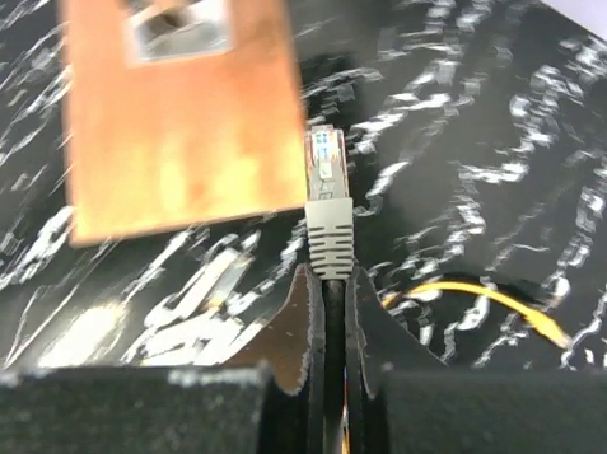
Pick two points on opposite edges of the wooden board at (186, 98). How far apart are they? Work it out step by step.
Physical size ≈ 22.6 cm
Edges: (67, 105), (298, 93)
Apparent size = √((298 − 67)² + (105 − 93)²) = 231 px
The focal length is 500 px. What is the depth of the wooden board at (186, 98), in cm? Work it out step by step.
Depth = focal length × physical size / apparent size = 500 × 22.6 / 231 = 48.9 cm
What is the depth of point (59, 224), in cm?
45.8
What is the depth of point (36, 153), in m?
0.476
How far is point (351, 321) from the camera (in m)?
0.100
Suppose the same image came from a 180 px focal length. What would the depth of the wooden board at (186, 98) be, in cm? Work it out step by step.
Depth = focal length × physical size / apparent size = 180 × 22.6 / 231 = 17.6 cm
